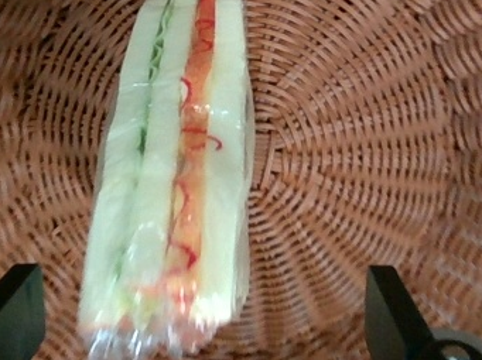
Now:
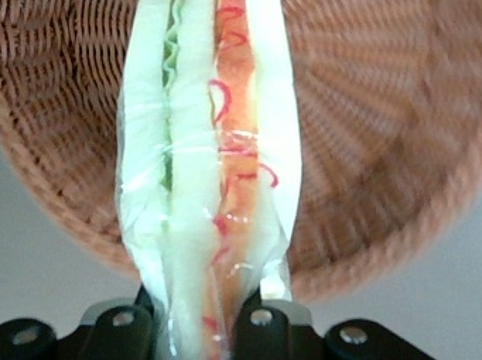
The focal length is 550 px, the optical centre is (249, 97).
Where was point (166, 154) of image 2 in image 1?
moved
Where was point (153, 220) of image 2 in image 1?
moved
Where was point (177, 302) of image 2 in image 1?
moved
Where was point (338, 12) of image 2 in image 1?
[351, 161]
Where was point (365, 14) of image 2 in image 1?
[377, 175]
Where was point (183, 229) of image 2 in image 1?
moved
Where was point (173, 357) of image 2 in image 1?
moved
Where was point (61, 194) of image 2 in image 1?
out of view
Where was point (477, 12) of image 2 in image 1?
out of view
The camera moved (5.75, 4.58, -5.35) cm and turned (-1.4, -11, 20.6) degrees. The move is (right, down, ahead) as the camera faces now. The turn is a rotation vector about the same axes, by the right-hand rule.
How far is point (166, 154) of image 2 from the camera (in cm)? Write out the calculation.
In image 1: it moved, so can't triangulate
Depth ≈ 14.2 cm
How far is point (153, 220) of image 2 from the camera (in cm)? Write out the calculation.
In image 1: it moved, so can't triangulate
Depth ≈ 13.3 cm
